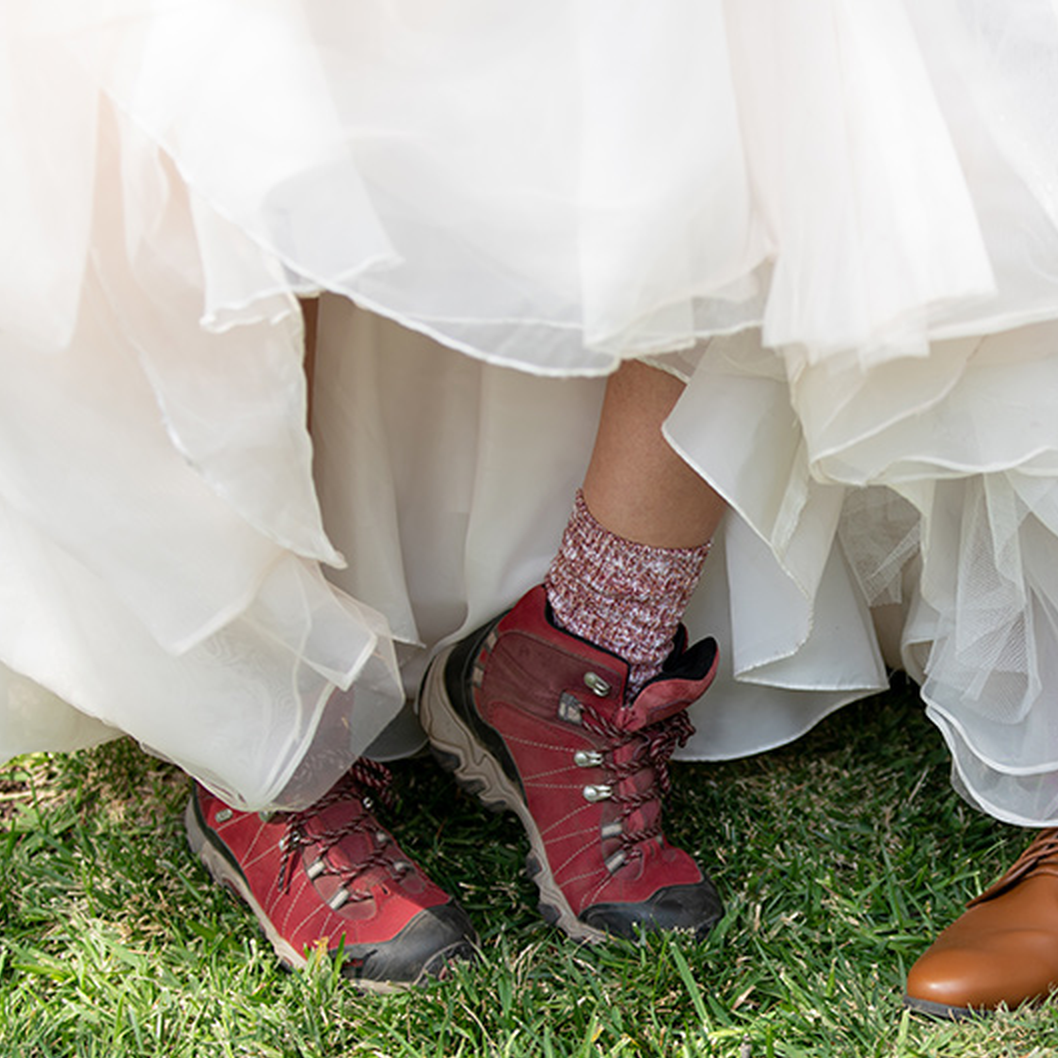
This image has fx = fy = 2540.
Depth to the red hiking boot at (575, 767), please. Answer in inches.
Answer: About 65.6 in from the camera.
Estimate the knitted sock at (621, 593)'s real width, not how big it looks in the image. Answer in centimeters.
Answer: About 10.1 cm across.
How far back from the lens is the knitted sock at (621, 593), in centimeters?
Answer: Depth: 165.3 cm.
